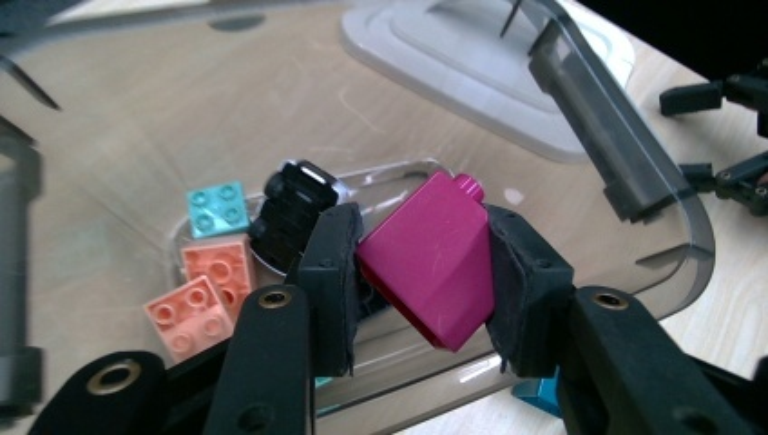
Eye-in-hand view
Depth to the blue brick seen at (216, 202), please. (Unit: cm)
23.2
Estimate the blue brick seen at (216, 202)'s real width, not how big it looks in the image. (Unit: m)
0.033
